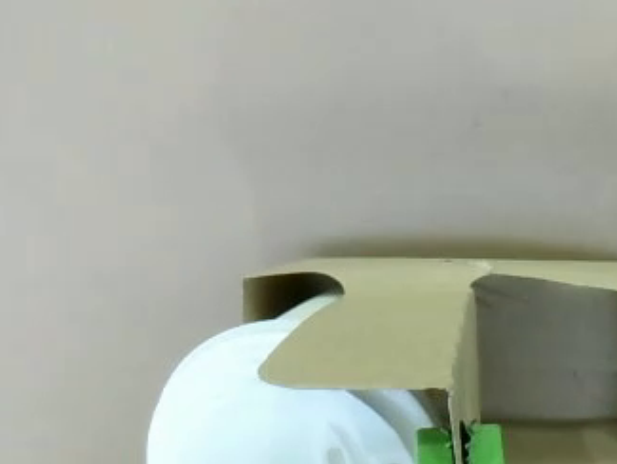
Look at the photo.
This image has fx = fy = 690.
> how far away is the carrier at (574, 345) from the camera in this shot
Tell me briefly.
33.2 cm.
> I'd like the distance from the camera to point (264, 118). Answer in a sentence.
It's 35.9 cm away.
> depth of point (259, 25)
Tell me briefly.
Approximately 35.6 cm.
